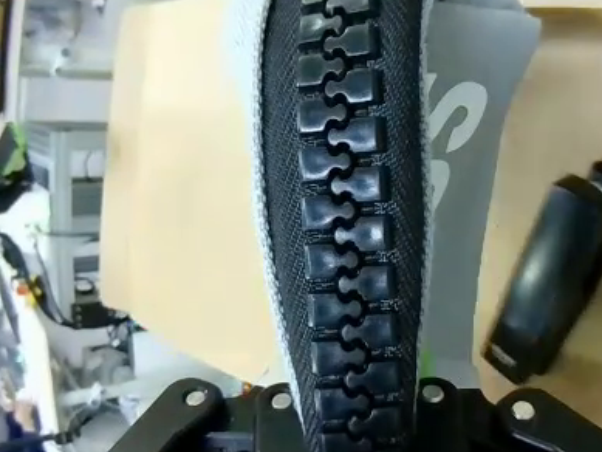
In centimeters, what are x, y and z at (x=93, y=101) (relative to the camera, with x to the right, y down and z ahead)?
(-88.5, -51.3, 224.5)

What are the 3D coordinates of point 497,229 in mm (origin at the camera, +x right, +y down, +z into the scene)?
(111, 3, 308)

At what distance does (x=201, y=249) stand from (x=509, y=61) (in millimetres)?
269

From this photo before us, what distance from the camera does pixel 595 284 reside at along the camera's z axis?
250 mm

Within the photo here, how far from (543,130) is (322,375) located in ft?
0.793

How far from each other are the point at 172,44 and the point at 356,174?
1.065 ft

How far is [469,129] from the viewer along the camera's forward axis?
12.3 centimetres

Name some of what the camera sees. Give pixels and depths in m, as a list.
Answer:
- stapler (559, 273): 0.236 m

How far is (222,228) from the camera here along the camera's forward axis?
346 millimetres

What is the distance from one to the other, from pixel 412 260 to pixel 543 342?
0.204 metres

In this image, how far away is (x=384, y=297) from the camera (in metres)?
0.083

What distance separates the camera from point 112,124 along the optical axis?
16.44 inches

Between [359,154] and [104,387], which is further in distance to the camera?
[104,387]

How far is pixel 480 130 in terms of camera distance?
0.124 m

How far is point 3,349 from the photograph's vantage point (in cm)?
240.5

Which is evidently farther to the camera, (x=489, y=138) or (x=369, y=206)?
(x=489, y=138)

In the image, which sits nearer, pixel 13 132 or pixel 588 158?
pixel 588 158

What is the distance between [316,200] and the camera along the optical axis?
0.083 m
